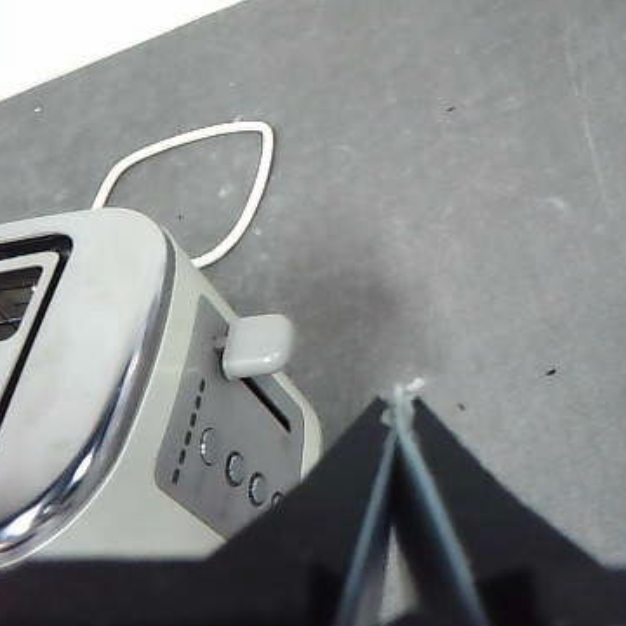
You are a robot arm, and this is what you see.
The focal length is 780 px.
how far from the button are the gripper tips right now
208 millimeters
